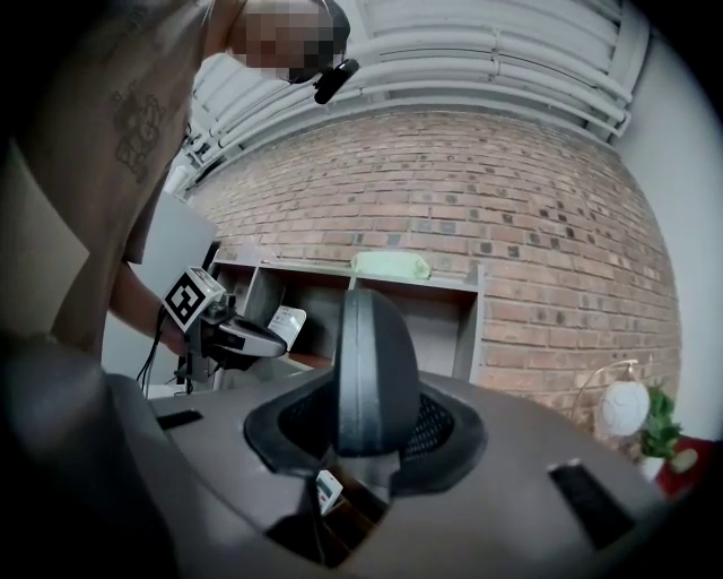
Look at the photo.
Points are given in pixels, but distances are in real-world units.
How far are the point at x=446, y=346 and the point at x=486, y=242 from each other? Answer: Approximately 32.1 cm
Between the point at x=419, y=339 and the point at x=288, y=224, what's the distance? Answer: Approximately 68.2 cm
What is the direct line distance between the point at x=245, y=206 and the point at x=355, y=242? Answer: Approximately 86.2 cm
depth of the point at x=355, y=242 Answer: Approximately 55.4 cm
